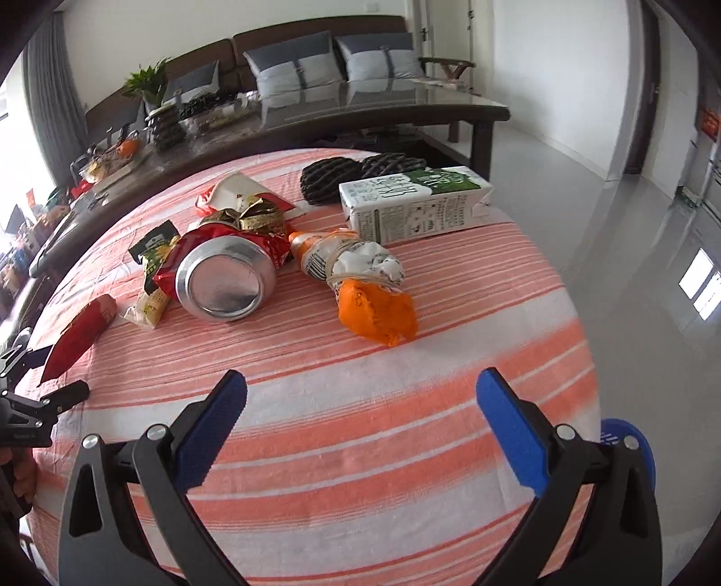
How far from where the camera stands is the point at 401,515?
0.096 metres

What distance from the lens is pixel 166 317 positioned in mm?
185

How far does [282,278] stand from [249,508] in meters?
0.156

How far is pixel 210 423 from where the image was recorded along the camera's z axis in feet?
0.251

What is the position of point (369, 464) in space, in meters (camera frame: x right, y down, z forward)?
(0.005, 0.078, 0.114)

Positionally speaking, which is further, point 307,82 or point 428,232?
point 307,82

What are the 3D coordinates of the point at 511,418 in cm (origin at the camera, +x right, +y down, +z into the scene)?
(5.1, 4.1, 7.8)

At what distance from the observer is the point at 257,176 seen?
0.342m

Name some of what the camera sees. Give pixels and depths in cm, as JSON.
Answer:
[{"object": "crushed red can", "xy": [225, 280], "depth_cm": 15.0}, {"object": "orange crumpled bottle", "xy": [360, 280], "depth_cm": 13.7}, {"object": "milk carton", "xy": [413, 202], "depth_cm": 18.9}]

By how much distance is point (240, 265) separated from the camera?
0.488ft

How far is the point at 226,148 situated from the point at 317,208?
0.996ft

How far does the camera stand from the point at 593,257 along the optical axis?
0.830 meters

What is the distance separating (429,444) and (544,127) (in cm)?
270.7

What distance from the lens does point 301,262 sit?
0.566 ft

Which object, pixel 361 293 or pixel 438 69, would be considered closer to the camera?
pixel 361 293

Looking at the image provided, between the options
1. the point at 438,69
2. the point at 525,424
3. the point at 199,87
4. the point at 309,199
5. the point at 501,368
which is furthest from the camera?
the point at 438,69

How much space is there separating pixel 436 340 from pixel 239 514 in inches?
5.72

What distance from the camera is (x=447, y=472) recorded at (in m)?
0.106
